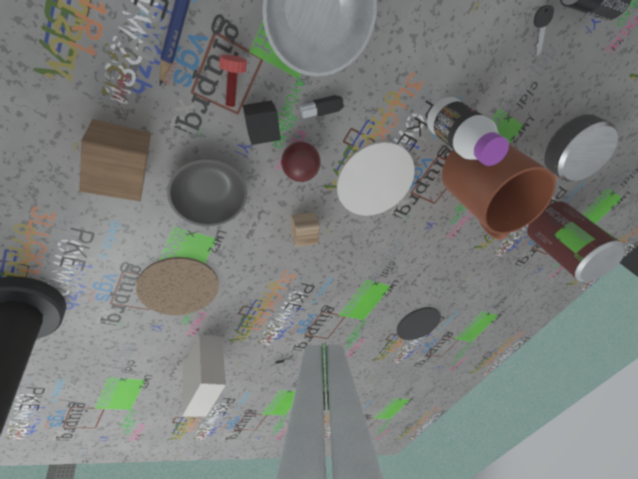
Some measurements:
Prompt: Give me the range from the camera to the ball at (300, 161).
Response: roughly 15.3 inches

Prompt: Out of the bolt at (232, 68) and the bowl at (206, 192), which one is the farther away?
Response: the bowl

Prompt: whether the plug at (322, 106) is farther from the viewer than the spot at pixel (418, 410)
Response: no

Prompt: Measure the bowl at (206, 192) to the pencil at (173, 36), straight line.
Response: roughly 6.2 inches

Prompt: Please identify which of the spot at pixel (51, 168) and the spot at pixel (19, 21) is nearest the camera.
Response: the spot at pixel (19, 21)

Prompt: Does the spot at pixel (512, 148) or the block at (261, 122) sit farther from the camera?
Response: the spot at pixel (512, 148)

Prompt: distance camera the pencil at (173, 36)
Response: roughly 12.6 inches

